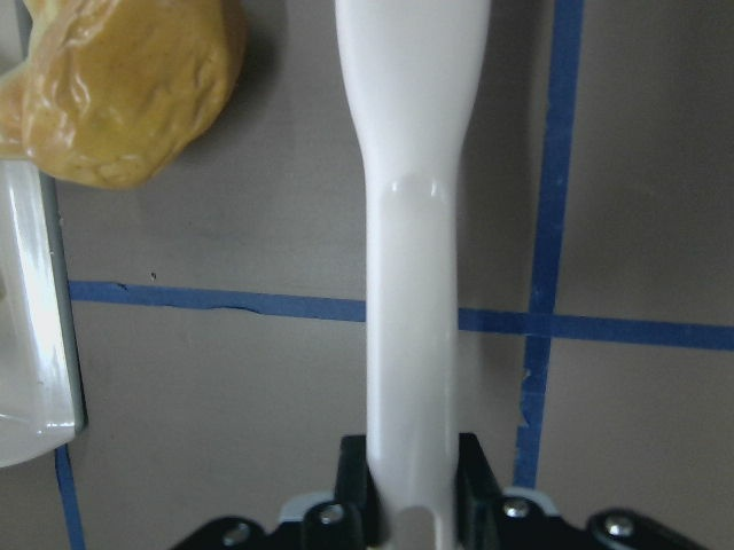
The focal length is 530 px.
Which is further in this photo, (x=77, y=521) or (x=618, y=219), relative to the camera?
(x=77, y=521)

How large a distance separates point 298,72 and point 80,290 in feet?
0.486

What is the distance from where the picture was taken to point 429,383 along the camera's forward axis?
0.423 ft

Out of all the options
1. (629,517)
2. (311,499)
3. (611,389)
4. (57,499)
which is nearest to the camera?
(629,517)

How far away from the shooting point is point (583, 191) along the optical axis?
0.192 meters

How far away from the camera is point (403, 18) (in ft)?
0.410

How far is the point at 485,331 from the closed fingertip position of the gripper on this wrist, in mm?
73

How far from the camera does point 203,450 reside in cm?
26.1

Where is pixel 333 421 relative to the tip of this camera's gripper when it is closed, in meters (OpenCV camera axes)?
(-0.029, 0.008, 0.080)

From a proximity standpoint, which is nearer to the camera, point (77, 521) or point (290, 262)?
point (290, 262)

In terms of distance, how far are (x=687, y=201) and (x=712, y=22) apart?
0.058m

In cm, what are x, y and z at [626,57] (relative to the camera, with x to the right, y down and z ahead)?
(8.4, -7.1, 17.6)

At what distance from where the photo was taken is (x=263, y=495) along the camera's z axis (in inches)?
10.26

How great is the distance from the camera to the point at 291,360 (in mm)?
236

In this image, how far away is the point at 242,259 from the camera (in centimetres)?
22.7

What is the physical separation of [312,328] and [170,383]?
0.081m

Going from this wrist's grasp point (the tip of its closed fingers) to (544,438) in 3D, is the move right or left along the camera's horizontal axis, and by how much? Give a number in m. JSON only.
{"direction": "right", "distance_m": 0.060}

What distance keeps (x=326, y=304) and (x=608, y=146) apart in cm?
12.3

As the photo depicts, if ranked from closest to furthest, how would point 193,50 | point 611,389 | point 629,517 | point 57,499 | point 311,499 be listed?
1. point 629,517
2. point 193,50
3. point 611,389
4. point 311,499
5. point 57,499

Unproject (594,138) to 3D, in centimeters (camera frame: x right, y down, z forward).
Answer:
(7.7, -4.7, 18.5)

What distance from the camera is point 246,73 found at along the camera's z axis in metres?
0.204

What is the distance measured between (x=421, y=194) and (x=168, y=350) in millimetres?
171

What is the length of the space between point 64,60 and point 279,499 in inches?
8.17

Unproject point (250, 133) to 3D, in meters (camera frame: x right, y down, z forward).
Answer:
(-0.049, -0.054, 0.209)

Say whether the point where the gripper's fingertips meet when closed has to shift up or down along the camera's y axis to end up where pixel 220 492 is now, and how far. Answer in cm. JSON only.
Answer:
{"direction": "down", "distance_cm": 5.1}

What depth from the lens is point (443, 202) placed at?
0.130 metres

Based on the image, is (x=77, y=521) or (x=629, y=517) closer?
(x=629, y=517)
